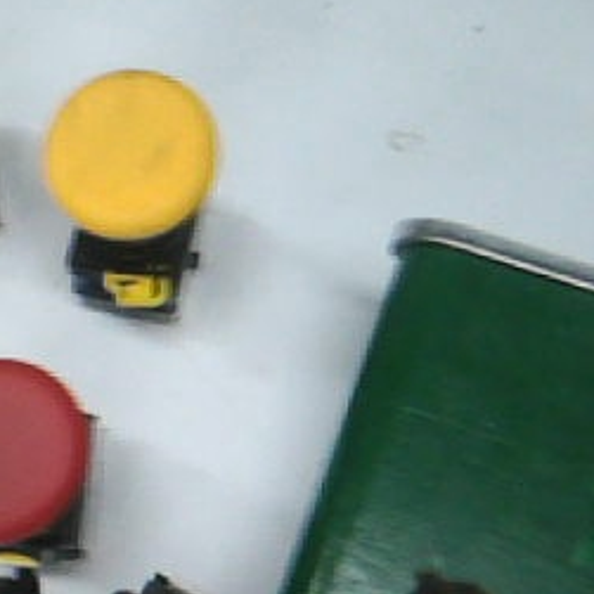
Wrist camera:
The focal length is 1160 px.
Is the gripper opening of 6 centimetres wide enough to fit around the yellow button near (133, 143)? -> Yes.
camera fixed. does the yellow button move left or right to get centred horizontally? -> Right.
